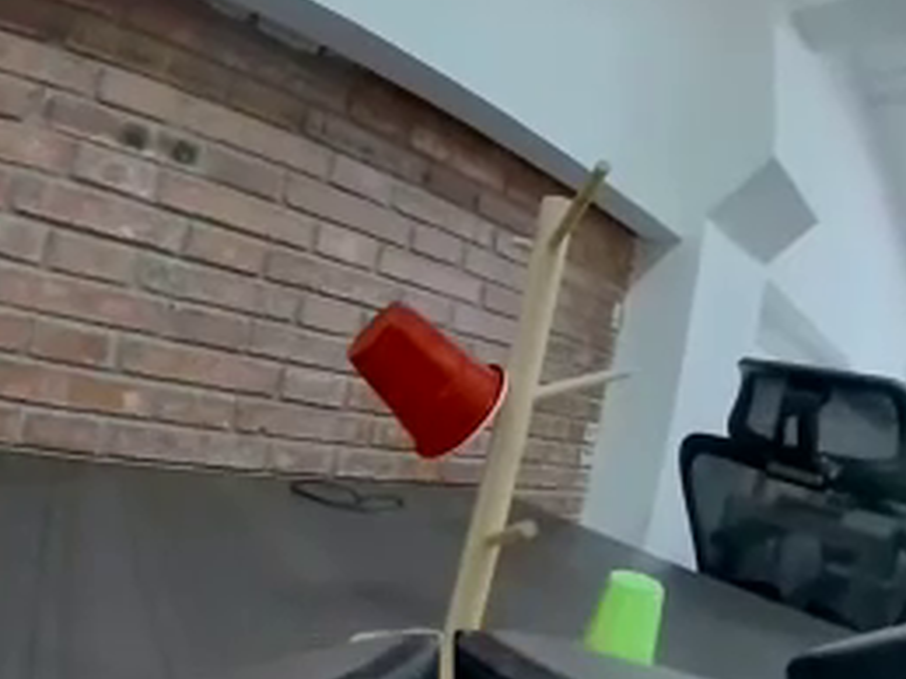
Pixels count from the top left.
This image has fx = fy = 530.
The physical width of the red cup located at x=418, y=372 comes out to 5.1 cm.
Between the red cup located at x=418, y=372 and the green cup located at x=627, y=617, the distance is 28.7 cm.
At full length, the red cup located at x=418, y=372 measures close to 8.6 cm.
